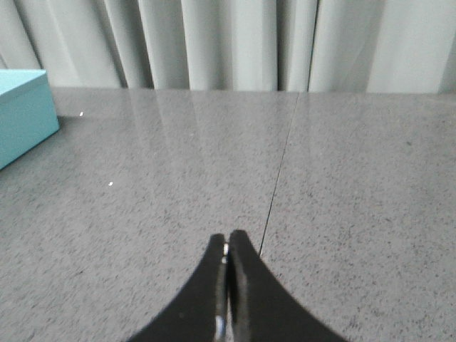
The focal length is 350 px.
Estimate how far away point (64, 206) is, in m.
0.435
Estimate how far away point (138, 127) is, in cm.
60.9
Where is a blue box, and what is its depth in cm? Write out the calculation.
Position in the image: (29, 121)
Edge pixels: (29, 70), (29, 149)
Apparent span = 149 - 70 = 79 px
Actual span: about 13.5 cm
Distance from the camera = focal length * actual span / apparent span = 350 * 13.5 / 79 = 59.8 cm
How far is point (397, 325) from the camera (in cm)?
27.1
